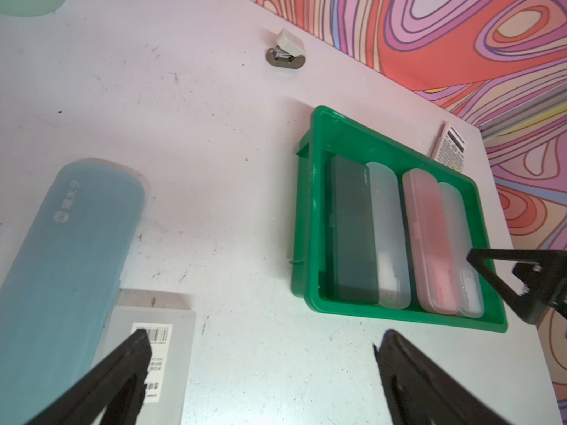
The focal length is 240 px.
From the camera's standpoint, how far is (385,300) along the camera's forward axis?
13.51 inches

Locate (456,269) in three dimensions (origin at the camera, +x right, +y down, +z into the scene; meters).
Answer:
(0.278, 0.086, 0.413)

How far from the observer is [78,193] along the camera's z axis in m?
0.201

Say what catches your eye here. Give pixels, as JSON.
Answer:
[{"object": "cup", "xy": [18, 5]}]

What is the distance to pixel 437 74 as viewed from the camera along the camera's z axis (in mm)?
601

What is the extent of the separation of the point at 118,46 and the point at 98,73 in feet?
0.153

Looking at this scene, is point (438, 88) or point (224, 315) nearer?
point (224, 315)

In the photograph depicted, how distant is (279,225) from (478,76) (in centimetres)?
64.1

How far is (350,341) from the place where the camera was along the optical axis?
1.074 ft

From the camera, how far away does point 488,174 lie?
0.677 metres

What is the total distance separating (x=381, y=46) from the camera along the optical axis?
1.750 feet

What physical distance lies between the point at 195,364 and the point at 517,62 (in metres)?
0.837

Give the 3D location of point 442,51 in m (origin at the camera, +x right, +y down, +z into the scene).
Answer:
(0.347, -0.333, 0.550)

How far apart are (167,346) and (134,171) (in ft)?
0.558

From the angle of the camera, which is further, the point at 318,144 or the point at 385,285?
the point at 385,285

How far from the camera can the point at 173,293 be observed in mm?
237

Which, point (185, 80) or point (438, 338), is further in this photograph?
point (438, 338)

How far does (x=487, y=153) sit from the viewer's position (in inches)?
30.30
